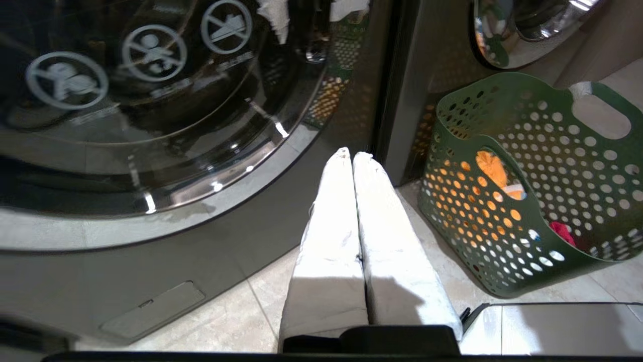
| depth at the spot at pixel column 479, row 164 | 557 millimeters |
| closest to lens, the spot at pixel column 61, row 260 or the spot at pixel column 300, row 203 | the spot at pixel column 61, row 260 |
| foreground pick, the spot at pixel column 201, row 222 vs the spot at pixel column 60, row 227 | the spot at pixel column 60, row 227 |
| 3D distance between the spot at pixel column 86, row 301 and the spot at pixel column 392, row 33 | 632 millimeters |
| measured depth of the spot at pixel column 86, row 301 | 497 millimeters |
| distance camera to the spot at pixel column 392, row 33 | 514 millimeters |
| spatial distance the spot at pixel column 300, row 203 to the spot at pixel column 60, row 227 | 387 millimeters |
